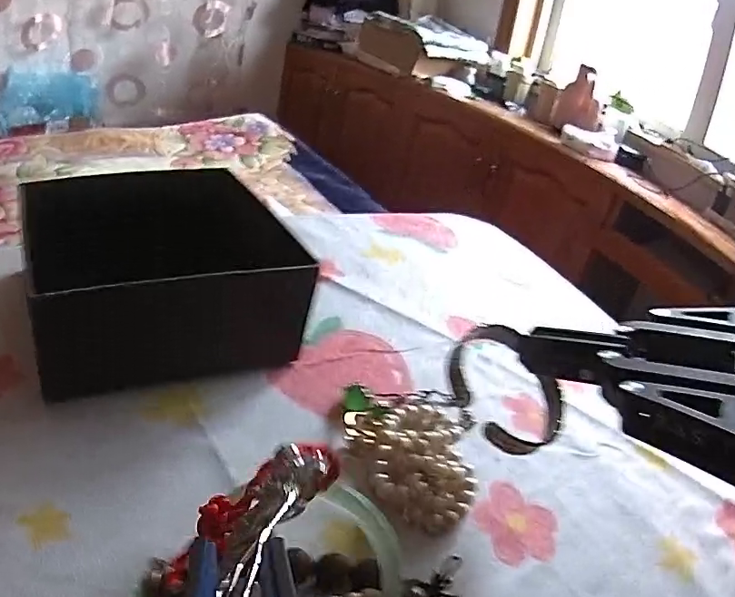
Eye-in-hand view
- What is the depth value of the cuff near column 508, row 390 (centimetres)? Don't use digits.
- Thirty-one centimetres.
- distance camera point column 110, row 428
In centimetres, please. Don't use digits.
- Twenty-one centimetres.
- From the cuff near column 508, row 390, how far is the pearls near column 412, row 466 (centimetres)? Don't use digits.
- Eleven centimetres.
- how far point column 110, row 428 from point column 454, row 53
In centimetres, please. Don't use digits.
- One hundred eighty-one centimetres.
